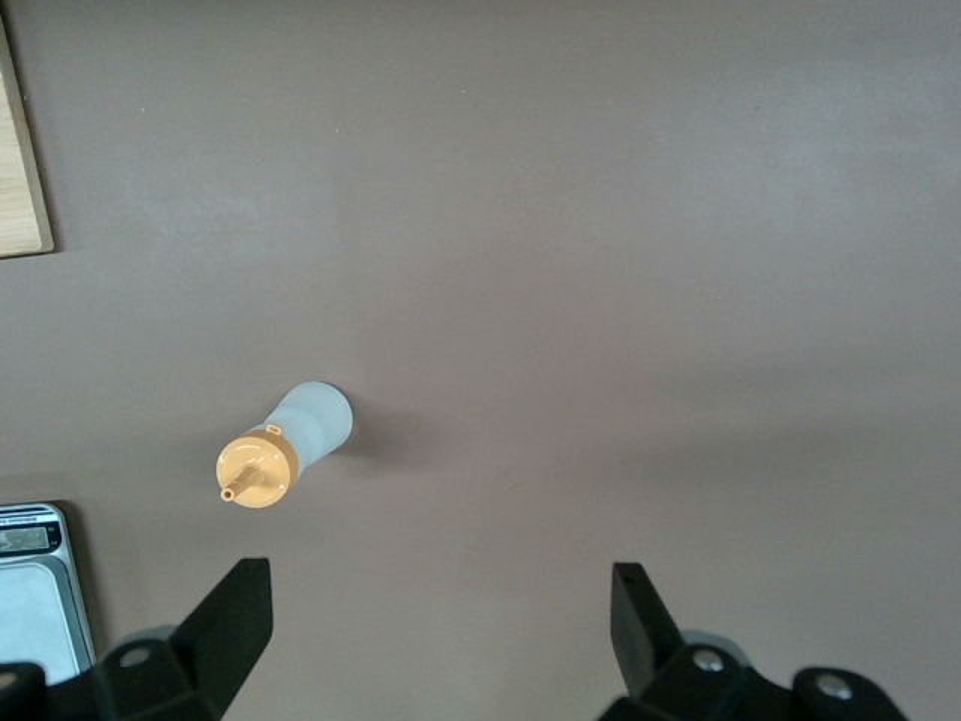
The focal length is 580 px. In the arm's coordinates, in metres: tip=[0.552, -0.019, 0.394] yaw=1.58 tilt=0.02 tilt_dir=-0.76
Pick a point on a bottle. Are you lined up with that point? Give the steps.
Bottle: at (262, 464)
Where the gripper would land: (475, 371)
Offset right in the image ≈ -0.146 m
Offset up in the image ≈ -0.041 m
Image right, in the arm's axes = (cos(yaw), sin(yaw)) = (cos(1.58), sin(1.58)) = (-0.009, 1.000)
Image up, in the arm's axes = (-sin(yaw), cos(yaw)) = (-1.000, -0.009)
Move = offset right * image right + offset up * image up = -0.146 * (-0.009, 1.000) + (-0.041) * (-1.000, -0.009) = (0.042, -0.146) m
New position = tip + move = (0.552, -0.019) + (0.042, -0.146) = (0.594, -0.165) m
Length of the move = sqrt(0.042^2 + (-0.146)^2) = 0.152 m
Lined up (within 0.02 m)? 0.152 >= 0.02, so no
